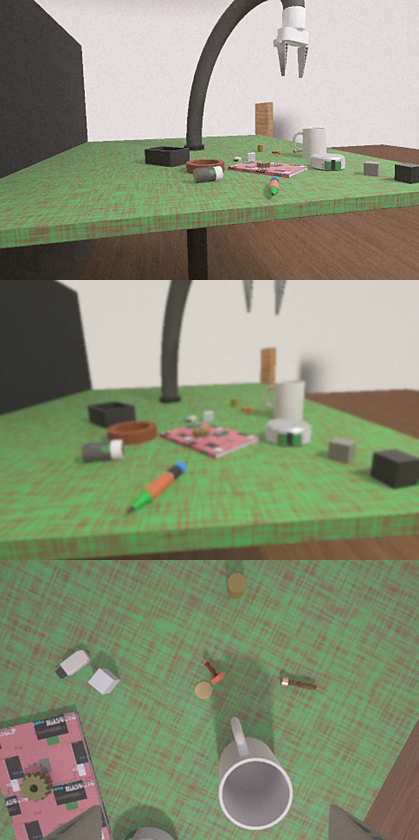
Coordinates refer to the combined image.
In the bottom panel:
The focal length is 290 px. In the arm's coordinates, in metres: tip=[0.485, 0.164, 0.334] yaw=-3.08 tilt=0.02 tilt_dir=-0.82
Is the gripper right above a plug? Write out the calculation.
Plug: pixel (73, 664)
Going straight down, the gripper lands at: (219, 719)
Error right in the picture ≈ -0.184 m
Error up in the picture ≈ 0.071 m
Picture right, in the arm's axes = (cos(yaw), sin(yaw)) = (cos(-3.08), sin(-3.08)) = (-0.998, -0.062)
Picture up, in the arm's axes = (-sin(yaw), cos(yaw)) = (0.062, -0.998)
Move = error right · picture right + error up · picture up = -0.184 · (-0.998, -0.062) + 0.071 · (0.062, -0.998) = (0.188, -0.059) m
New position = tip + move = (0.485, 0.164) + (0.188, -0.059) = (0.673, 0.105) m
Distance to move = √(0.188² + (-0.059)²) = 0.197 m
Lined up (within 0.02 m)? 0.197 ≥ 0.02, so no
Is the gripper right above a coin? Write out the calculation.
Coin: pixel (203, 690)
Going straight down, the gripper lands at: (219, 719)
Error right in the picture ≈ -0.020 m
Error up in the picture ≈ 0.038 m
Picture right, in the arm's axes = (cos(yaw), sin(yaw)) = (cos(-3.08), sin(-3.08)) = (-0.998, -0.062)
Picture up, in the arm's axes = (-sin(yaw), cos(yaw)) = (0.062, -0.998)
Move = error right · picture right + error up · picture up = -0.020 · (-0.998, -0.062) + 0.038 · (0.062, -0.998) = (0.022, -0.037) m
New position = tip + move = (0.485, 0.164) + (0.022, -0.037) = (0.507, 0.127) m
Distance to move = √(0.022² + (-0.037)²) = 0.043 m
Lined up (within 0.02 m)? 0.043 ≥ 0.02, so no
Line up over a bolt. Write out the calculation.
Bolt: pixel (214, 673)
Going straight down, the gripper lands at: (219, 719)
Error right in the picture ≈ -0.006 m
Error up in the picture ≈ 0.061 m
Picture right, in the arm's axes = (cos(yaw), sin(yaw)) = (cos(-3.08), sin(-3.08)) = (-0.998, -0.062)
Picture up, in the arm's axes = (-sin(yaw), cos(yaw)) = (0.062, -0.998)
Move = error right · picture right + error up · picture up = -0.006 · (-0.998, -0.062) + 0.061 · (0.062, -0.998) = (0.010, -0.061) m
New position = tip + move = (0.485, 0.164) + (0.010, -0.061) = (0.495, 0.103) m
Distance to move = √(0.010² + (-0.061)²) = 0.062 m
Already lined up (within 0.02 m)? 0.062 ≥ 0.02, so no
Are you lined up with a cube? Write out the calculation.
Cube: pixel (103, 680)
Going straight down, the gripper lands at: (219, 719)
Error right in the picture ≈ -0.141 m
Error up in the picture ≈ 0.051 m
Picture right, in the arm's axes = (cos(yaw), sin(yaw)) = (cos(-3.08), sin(-3.08)) = (-0.998, -0.062)
Picture up, in the arm's axes = (-sin(yaw), cos(yaw)) = (0.062, -0.998)
Move = error right · picture right + error up · picture up = -0.141 · (-0.998, -0.062) + 0.051 · (0.062, -0.998) = (0.144, -0.042) m
New position = tip + move = (0.485, 0.164) + (0.144, -0.042) = (0.629, 0.122) m
Distance to move = √(0.144² + (-0.042)²) = 0.150 m
Lined up (within 0.02 m)? 0.150 ≥ 0.02, so no
